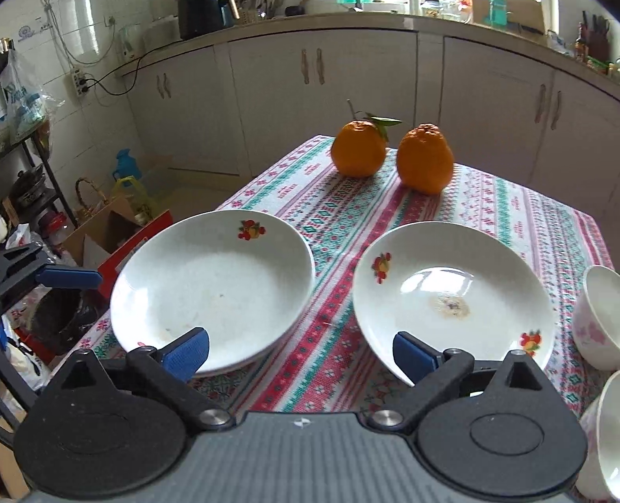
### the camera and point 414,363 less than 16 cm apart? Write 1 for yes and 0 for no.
1

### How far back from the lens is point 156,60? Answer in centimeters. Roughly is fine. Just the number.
111

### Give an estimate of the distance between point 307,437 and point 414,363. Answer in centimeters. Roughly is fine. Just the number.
8

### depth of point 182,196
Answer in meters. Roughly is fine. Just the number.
1.56

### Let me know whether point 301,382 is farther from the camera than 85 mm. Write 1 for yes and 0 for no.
1

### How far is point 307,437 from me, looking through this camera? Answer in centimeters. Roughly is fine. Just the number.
5

